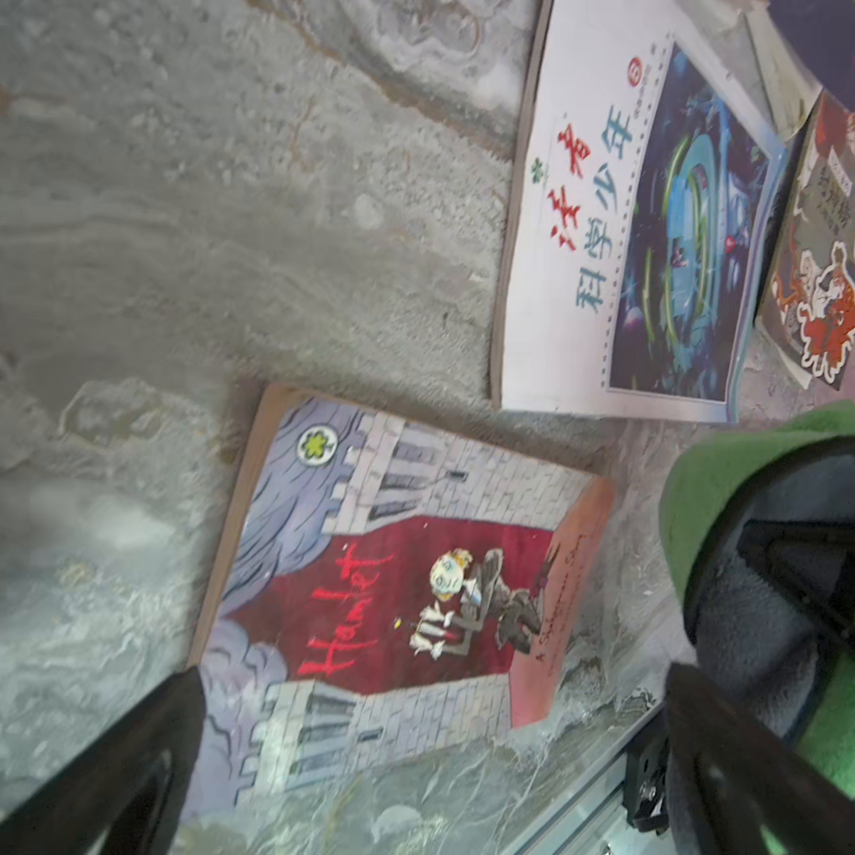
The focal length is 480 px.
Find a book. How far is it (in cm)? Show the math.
Position in the image: (409, 544)
Edges: (345, 775), (441, 430)
Span in the image = sqrt((441 - 345)**2 + (775 - 430)**2) = 358 px
Real span ~ 13.5 cm
Depth = focal length * real span / span in the image = 480 * 13.5 / 358 = 18.1 cm
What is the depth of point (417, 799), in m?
0.221
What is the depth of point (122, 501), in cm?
12.7
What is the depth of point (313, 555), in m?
0.160
